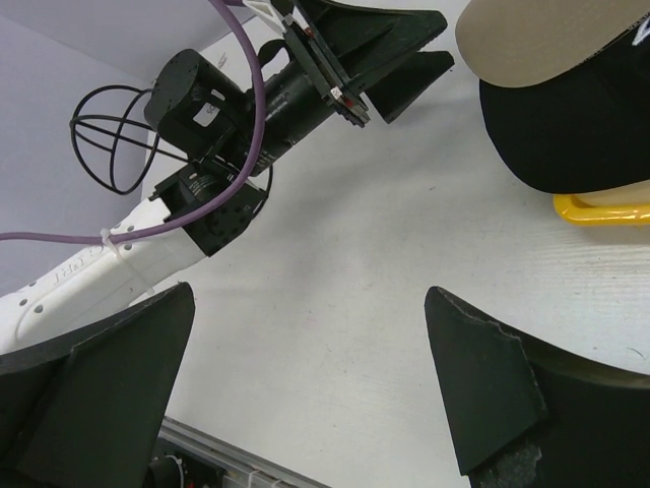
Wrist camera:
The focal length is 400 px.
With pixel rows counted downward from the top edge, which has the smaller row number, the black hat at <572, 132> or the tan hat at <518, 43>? the tan hat
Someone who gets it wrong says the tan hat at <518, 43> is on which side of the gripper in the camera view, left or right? left
